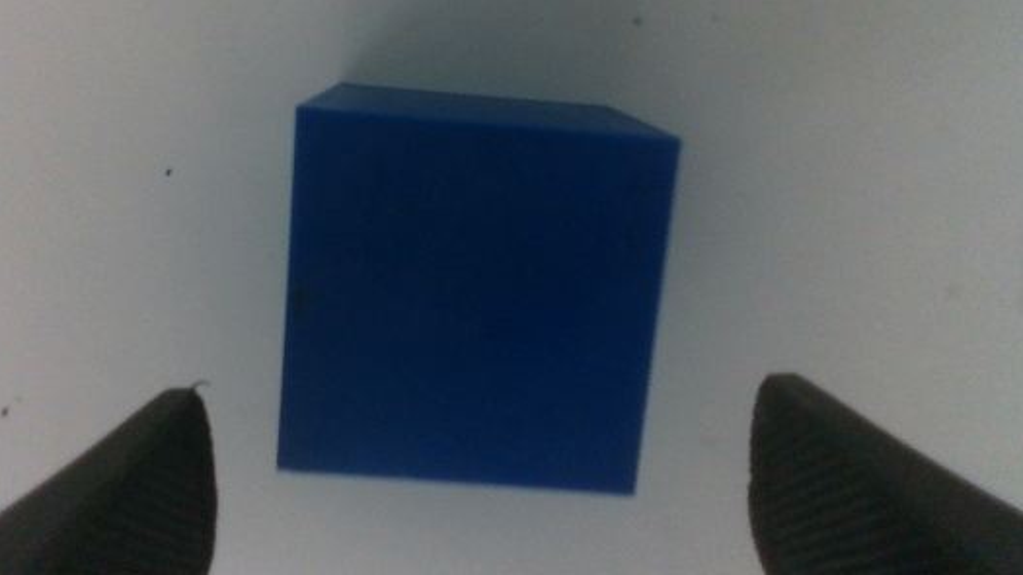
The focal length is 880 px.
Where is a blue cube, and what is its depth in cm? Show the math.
Pixel: (482, 213)
Endpoints: (289, 275), (657, 301)
Apparent size = √((657 - 289)² + (301 - 275)²) = 369 px
True size ≈ 5.2 cm
Depth = focal length × true size / apparent size = 880 × 5.2 / 369 = 12.4 cm
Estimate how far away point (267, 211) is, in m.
0.17
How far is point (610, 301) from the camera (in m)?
0.12
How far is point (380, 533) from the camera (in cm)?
18.8
